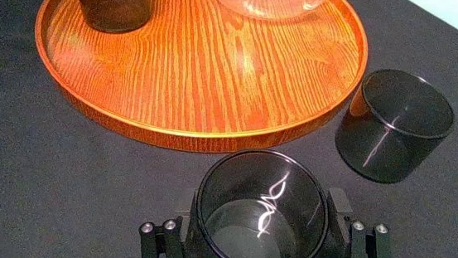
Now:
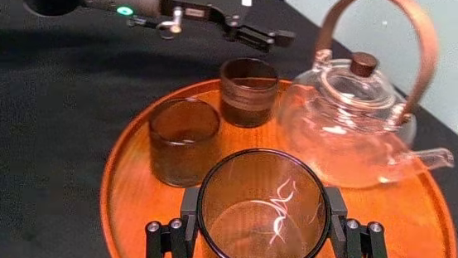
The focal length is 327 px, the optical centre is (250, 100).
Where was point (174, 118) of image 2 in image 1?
out of view
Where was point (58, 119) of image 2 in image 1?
out of view
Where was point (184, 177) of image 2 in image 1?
[120, 20]
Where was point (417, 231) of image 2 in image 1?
[338, 46]
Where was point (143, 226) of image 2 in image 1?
[87, 62]
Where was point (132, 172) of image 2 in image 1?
[67, 25]
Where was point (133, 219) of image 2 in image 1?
[76, 58]
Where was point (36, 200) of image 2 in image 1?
out of view
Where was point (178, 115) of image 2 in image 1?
out of view
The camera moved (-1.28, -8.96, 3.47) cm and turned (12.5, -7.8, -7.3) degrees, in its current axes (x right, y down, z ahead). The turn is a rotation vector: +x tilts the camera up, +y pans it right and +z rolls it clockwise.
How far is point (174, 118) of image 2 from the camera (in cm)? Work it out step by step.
In image 1: out of view, so can't triangulate
Depth by eye ≈ 33.3 cm
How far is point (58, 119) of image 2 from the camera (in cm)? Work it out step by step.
In image 1: out of view, so can't triangulate
Depth by eye ≈ 37.0 cm
